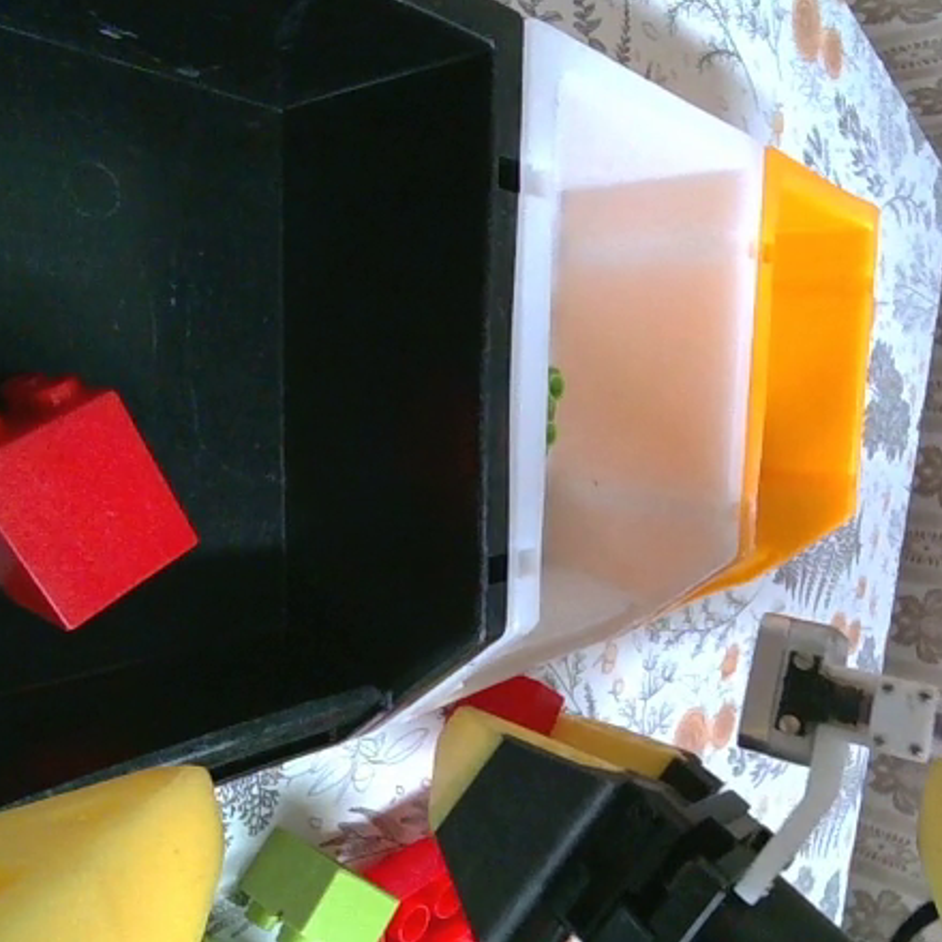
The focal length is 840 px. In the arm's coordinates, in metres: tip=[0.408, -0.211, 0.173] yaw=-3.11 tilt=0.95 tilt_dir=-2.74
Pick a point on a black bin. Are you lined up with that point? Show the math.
Black bin: pixel (232, 193)
Where the gripper would land, going straight down: (94, 618)
Error right in the picture ≈ 0.057 m
Error up in the picture ≈ 0.094 m
Picture right, in the arm's axes = (cos(yaw), sin(yaw)) = (cos(-3.11), sin(-3.11)) = (-1.000, -0.032)
Picture up, in the arm's axes = (-sin(yaw), cos(yaw)) = (0.032, -1.000)
Move = error right × picture right + error up × picture up = 0.057 × (-1.000, -0.032) + 0.094 × (0.032, -1.000) = (-0.054, -0.096) m
Goal = tip + move = (0.408, -0.211) + (-0.054, -0.096) = (0.354, -0.307) m
Length of the move = √((-0.054)² + (-0.096)²) = 0.110 m
Lined up (within 0.02 m)? 0.110 ≥ 0.02, so no
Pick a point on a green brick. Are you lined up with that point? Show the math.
Green brick: pixel (326, 910)
Where the gripper would land, going straight down: (94, 618)
Error right in the picture ≈ 0.056 m
Error up in the picture ≈ -0.100 m
Picture right, in the arm's axes = (cos(yaw), sin(yaw)) = (cos(-3.11), sin(-3.11)) = (-1.000, -0.032)
Picture up, in the arm's axes = (-sin(yaw), cos(yaw)) = (0.032, -1.000)
Move = error right × picture right + error up × picture up = 0.056 × (-1.000, -0.032) + (-0.100) × (0.032, -1.000) = (-0.059, 0.098) m
Goal = tip + move = (0.408, -0.211) + (-0.059, 0.098) = (0.349, -0.113) m
Length of the move = √((-0.059)² + 0.098²) = 0.114 m
Lined up (within 0.02 m)? 0.114 ≥ 0.02, so no
